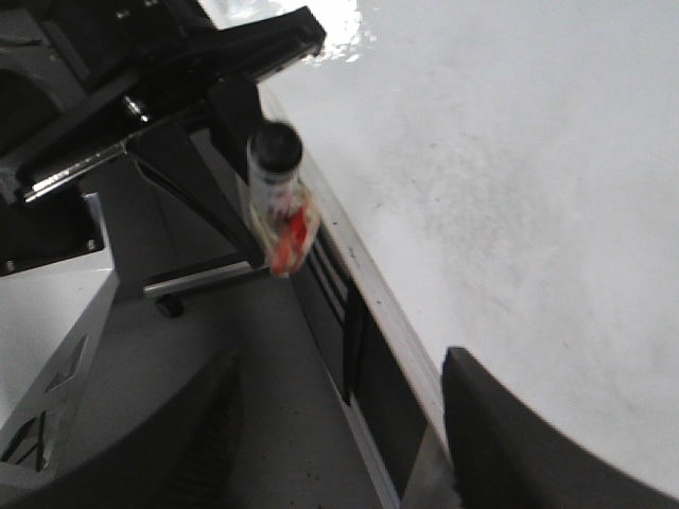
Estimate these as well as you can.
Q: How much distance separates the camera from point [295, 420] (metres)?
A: 1.131 m
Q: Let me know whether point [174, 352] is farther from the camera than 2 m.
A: no
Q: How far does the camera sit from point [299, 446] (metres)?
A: 1.096 m
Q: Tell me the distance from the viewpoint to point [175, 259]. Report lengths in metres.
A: 1.369 m
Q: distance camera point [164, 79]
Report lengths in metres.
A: 0.211 m
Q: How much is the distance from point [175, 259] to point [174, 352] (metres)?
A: 0.252 m
